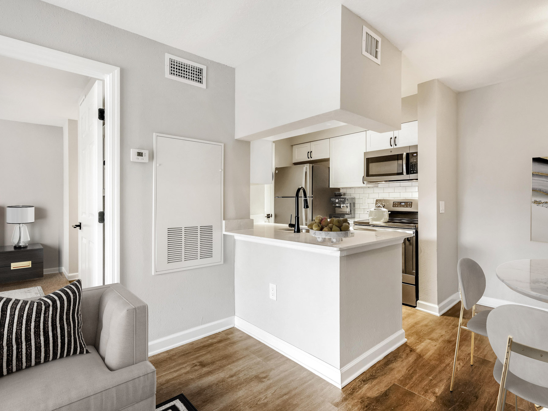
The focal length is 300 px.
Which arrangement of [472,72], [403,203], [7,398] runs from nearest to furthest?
[7,398], [472,72], [403,203]

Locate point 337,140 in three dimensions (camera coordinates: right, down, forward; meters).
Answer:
(0.93, -0.95, 4.43)

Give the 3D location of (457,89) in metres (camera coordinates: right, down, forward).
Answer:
(2.10, -1.33, 3.52)

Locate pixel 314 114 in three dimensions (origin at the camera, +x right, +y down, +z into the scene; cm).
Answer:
(28, -63, 211)

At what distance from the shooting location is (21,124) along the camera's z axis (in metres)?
4.51

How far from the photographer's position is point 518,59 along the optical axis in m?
2.78

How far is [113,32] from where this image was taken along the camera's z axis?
2.14m

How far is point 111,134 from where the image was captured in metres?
2.17

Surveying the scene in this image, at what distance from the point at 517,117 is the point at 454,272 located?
5.90 feet

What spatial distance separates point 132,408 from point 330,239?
1536 mm

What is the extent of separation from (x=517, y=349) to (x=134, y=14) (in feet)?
9.07

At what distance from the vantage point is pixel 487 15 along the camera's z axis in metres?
2.09

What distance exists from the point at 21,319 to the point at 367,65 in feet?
8.14

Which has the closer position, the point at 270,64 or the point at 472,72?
the point at 270,64

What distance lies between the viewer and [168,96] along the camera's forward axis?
2.42 metres

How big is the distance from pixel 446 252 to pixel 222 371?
2.71 meters

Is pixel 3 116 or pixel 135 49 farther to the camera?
pixel 3 116

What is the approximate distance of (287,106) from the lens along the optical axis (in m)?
2.31

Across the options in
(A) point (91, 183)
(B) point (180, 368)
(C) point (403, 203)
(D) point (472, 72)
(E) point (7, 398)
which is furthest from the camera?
(C) point (403, 203)

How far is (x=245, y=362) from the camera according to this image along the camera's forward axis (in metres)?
2.20

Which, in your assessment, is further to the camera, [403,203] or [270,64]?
[403,203]

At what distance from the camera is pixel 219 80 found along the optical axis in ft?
9.01

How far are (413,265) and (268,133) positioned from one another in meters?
2.18
